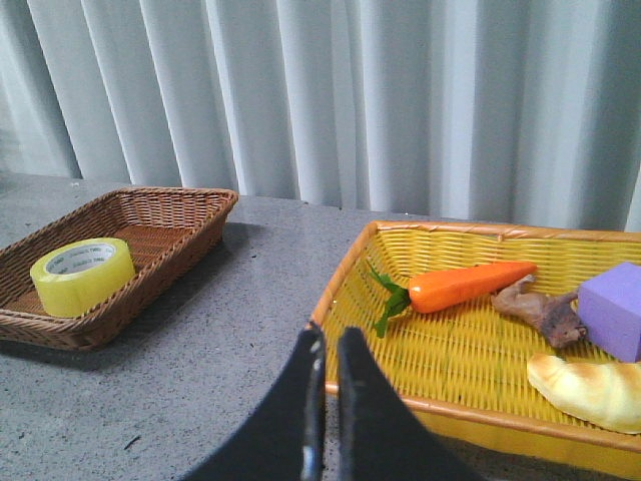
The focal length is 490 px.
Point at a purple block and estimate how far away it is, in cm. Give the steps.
Pixel: (612, 309)
Edge pixels: (608, 270), (608, 353)
Apparent span = 353 - 270 = 83 px
Actual span: about 7.4 cm
Distance = focal length * actual span / apparent span = 490 * 7.4 / 83 = 43.7 cm
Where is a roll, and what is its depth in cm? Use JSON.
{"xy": [82, 276], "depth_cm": 55.5}
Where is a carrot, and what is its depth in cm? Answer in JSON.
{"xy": [461, 285], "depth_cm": 50.5}
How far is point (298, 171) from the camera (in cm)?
85.9
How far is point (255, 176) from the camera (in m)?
0.904
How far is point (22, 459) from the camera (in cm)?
41.0
